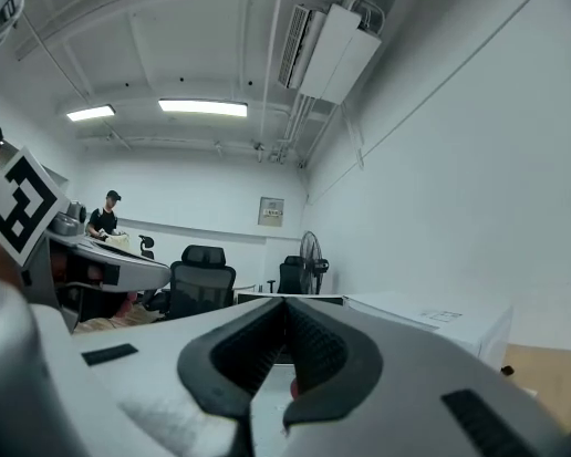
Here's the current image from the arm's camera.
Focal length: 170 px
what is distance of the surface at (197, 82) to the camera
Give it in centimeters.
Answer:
173.7 cm
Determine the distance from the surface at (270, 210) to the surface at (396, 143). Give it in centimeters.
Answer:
238.7 cm
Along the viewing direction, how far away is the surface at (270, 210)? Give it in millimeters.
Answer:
3122 mm
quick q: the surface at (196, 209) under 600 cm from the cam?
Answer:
Yes
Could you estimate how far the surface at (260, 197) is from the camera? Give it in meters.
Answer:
3.119 m
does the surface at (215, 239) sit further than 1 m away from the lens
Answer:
Yes
